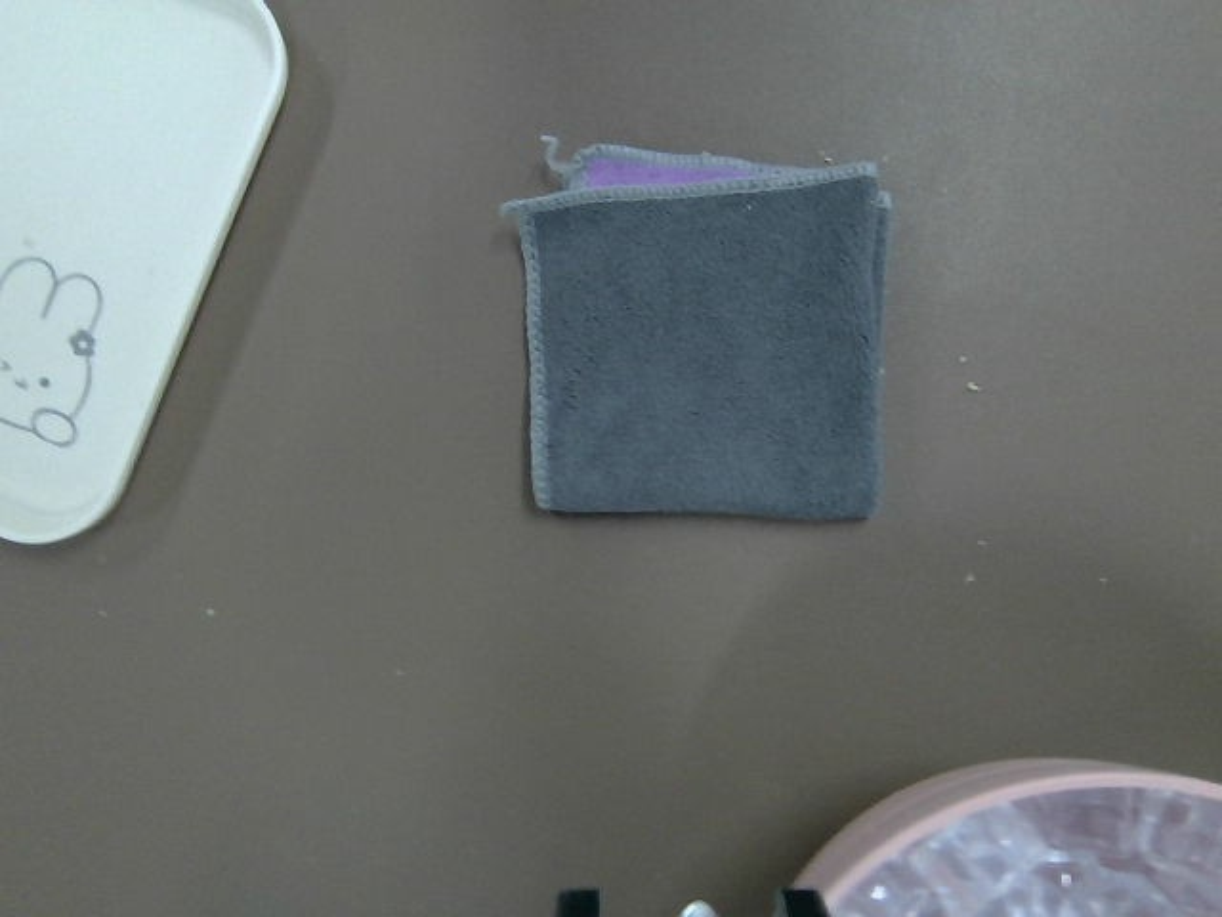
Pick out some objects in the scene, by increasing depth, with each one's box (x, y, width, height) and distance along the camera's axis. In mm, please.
1. pink plastic bowl: [794, 760, 428, 157]; 249 mm
2. gray cloth: [506, 147, 384, 373]; 314 mm
3. white tray: [0, 0, 286, 543]; 337 mm

